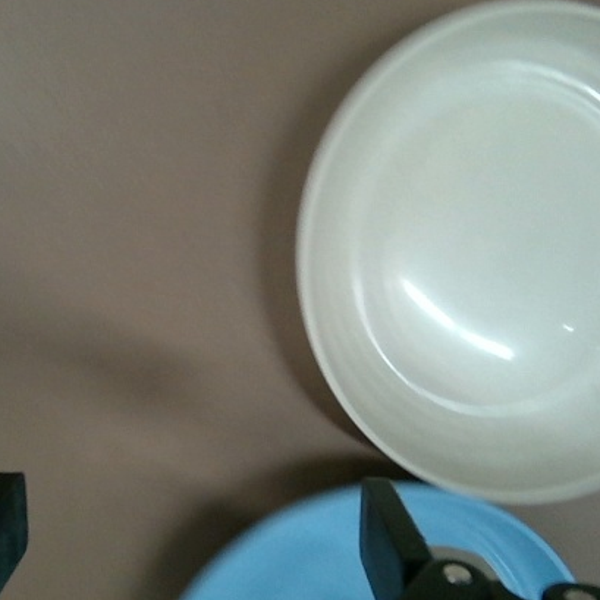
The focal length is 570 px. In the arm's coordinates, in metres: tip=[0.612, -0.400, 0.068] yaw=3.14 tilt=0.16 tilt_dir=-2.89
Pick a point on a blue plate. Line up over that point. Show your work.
Blue plate: at (289, 580)
Spot straight below the gripper: (179, 432)
Error right in the image ~ 0.044 m
Error up in the image ~ -0.063 m
Image right, in the arm's axes = (cos(yaw), sin(yaw)) = (cos(3.14), sin(3.14)) = (-1.000, 0.002)
Image up, in the arm's axes = (-sin(yaw), cos(yaw)) = (-0.002, -1.000)
Move = error right * image right + error up * image up = 0.044 * (-1.000, 0.002) + (-0.063) * (-0.002, -1.000) = (-0.044, 0.063) m
New position = tip + move = (0.612, -0.400) + (-0.044, 0.063) = (0.568, -0.337) m
Distance to move = sqrt((-0.044)**2 + 0.063**2) = 0.077 m
Lined up before the move (within 0.02 m)? 0.077 >= 0.02, so no
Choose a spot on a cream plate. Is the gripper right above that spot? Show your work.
Cream plate: at (498, 223)
Spot straight below the gripper: (179, 432)
Error right in the image ~ 0.137 m
Error up in the image ~ 0.084 m
Image right, in the arm's axes = (cos(yaw), sin(yaw)) = (cos(3.14), sin(3.14)) = (-1.000, 0.002)
Image up, in the arm's axes = (-sin(yaw), cos(yaw)) = (-0.002, -1.000)
Move = error right * image right + error up * image up = 0.137 * (-1.000, 0.002) + 0.084 * (-0.002, -1.000) = (-0.137, -0.084) m
New position = tip + move = (0.612, -0.400) + (-0.137, -0.084) = (0.475, -0.484) m
Distance to move = sqrt((-0.137)**2 + (-0.084)**2) = 0.161 m
Lined up (within 0.02 m)? 0.161 >= 0.02, so no
